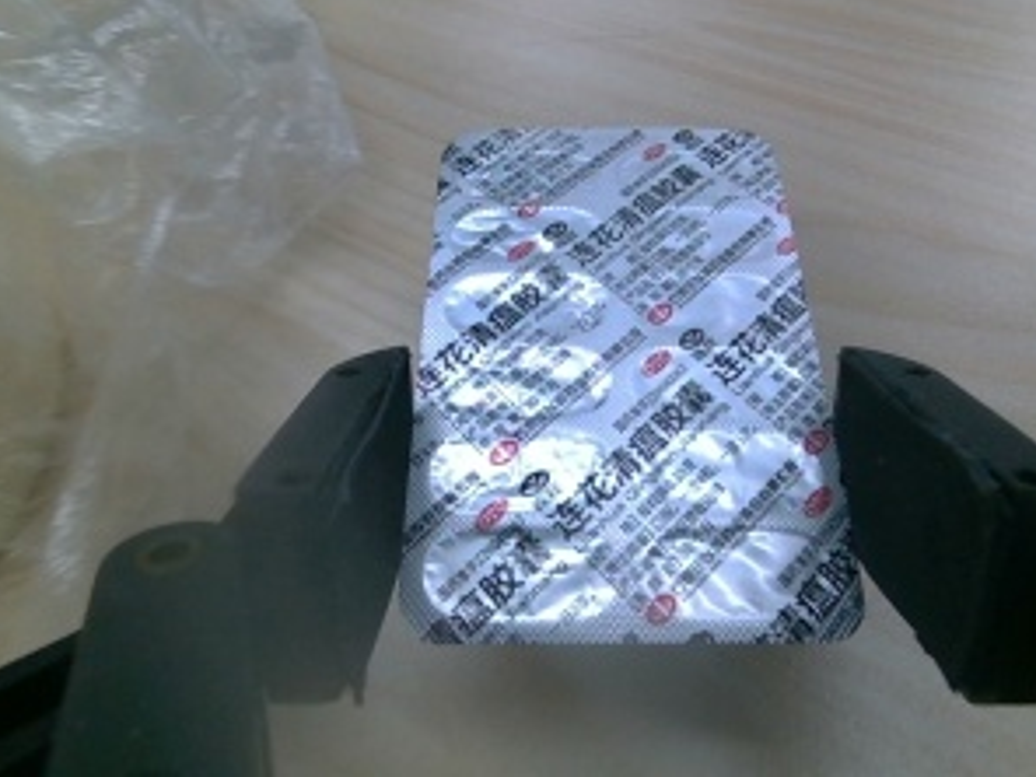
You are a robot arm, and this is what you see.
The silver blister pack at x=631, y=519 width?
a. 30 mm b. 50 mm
b
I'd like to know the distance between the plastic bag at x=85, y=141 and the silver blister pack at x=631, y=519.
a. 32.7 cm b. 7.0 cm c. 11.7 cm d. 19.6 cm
c
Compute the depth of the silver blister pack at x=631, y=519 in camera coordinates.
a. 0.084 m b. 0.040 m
a
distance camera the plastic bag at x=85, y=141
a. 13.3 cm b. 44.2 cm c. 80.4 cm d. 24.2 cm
a
